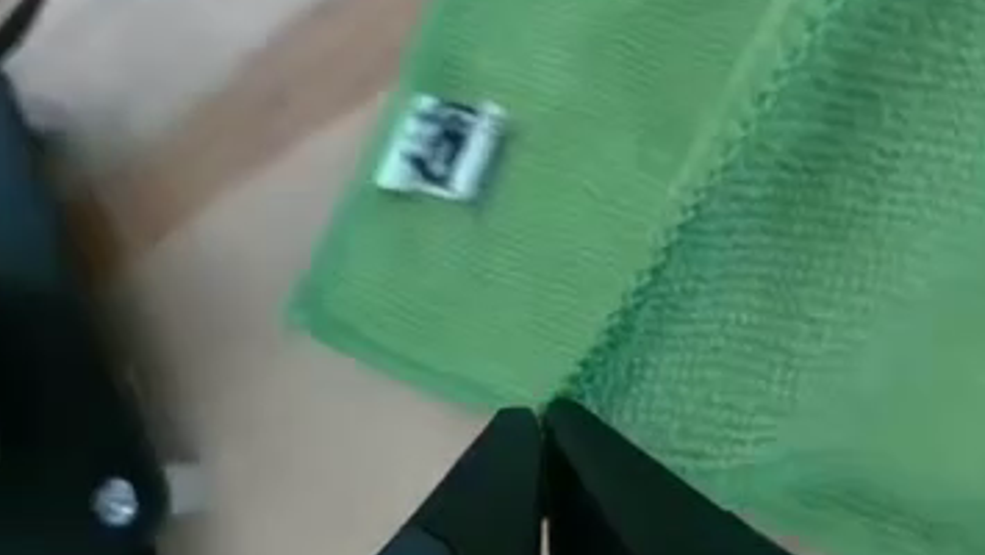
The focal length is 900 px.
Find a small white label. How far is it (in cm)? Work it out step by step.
Location: (445, 148)
Endpoints: (386, 139), (496, 156)
Apparent size = √((496 − 386)² + (156 − 139)²) = 111 px
Physical size ≈ 2.4 cm
Distance = focal length × physical size ÷ apparent size = 900 × 2.4 ÷ 111 = 19.5 cm
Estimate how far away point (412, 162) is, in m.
0.193
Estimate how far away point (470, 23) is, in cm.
19.8
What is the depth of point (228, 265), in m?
0.217
